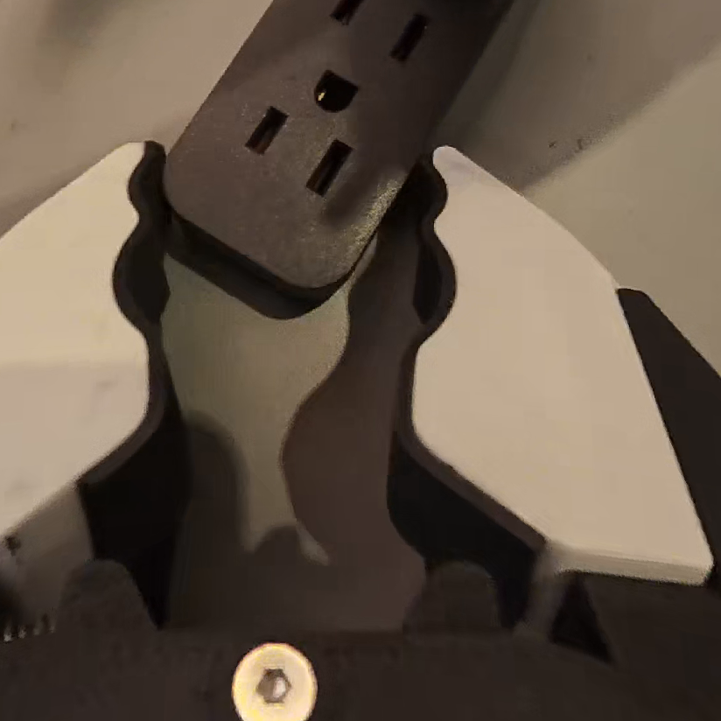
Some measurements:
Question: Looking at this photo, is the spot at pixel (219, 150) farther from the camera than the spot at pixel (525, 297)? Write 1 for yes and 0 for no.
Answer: 1

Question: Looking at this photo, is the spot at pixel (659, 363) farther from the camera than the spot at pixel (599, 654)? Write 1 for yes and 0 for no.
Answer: 1

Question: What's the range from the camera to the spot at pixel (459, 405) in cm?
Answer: About 8.0 centimetres

